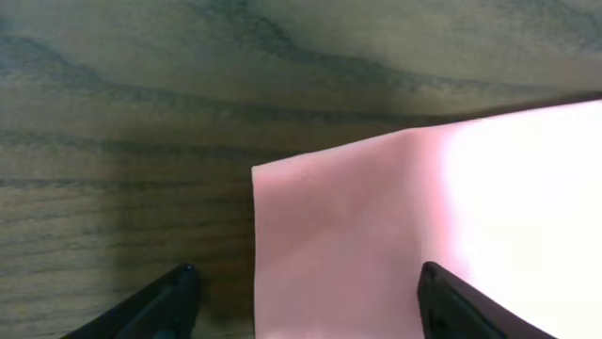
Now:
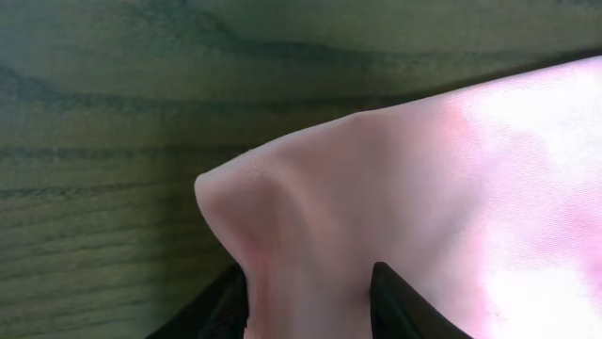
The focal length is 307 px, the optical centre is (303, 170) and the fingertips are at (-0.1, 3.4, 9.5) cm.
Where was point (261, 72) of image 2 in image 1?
[316, 82]
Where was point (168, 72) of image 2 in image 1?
[224, 73]
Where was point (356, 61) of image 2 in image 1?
[406, 81]
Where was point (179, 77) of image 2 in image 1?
[234, 79]
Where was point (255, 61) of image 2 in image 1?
[310, 71]
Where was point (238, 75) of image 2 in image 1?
[293, 83]
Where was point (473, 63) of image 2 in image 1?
[507, 93]
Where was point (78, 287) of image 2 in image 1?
[114, 285]
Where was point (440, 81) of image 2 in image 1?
[477, 106]
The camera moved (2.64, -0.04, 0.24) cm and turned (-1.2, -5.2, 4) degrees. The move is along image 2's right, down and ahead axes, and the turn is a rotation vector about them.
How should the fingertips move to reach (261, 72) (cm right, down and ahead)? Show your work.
Match in image 1: (316, 82)
Lens distortion: small
Corrected for the turn = (316, 82) rotated by (1.2, 5.2, -4) degrees = (338, 73)
Shift in x = 338 - 261 = 77 px
Pixels from centre = 338 - 303 = 35 px
Depth = (focal length × move right - pixels from centre × move ahead) / shift = (307 × 2.64 - 35 × 0.24) / 77 = (810.48 - 8.4) / 77 = 802.08 / 77 = 10.4 cm
Right of the camera = (x - centre x) × depth / focal length = (261 - 303) × 10.4 / 307 = -1.4 cm
Down from the camera = (y - centre y) × depth / focal length = (72 - 170) × 10.4 / 307 = -3.3 cm
From the fingertips = (right, down, depth) - fingertips = (-1.4, -3.3, 10.4) - (-0.1, 3.4, 9.5) = (-1.3, -6.7, 0.9) cm
Between the fingers? no
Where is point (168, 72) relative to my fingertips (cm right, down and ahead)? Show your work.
Match in image 1: (224, 73)
Lens distortion: small
Corrected for the turn = (224, 73) rotated by (1.2, 5.2, -4) degrees = (246, 73)
Shift in x = 246 - 168 = 78 px
Pixels from centre = 246 - 303 = -57 px
Depth = (focal length × move right - pixels from centre × move ahead) / shift = (307 × 2.64 - (-57) × 0.24) / 78 = (810.48 - (-13.68)) / 78 = 824.16 / 78 = 10.6 cm
Right of the camera = (x - centre x) × depth / focal length = (168 - 303) × 10.6 / 307 = -4.7 cm
Down from the camera = (y - centre y) × depth / focal length = (72 - 170) × 10.6 / 307 = -3.4 cm
From the fingertips = (right, down, depth) - fingertips = (-4.7, -3.4, 10.6) - (-0.1, 3.4, 9.5) = (-4.6, -6.8, 1.1) cm
Between the fingers? no
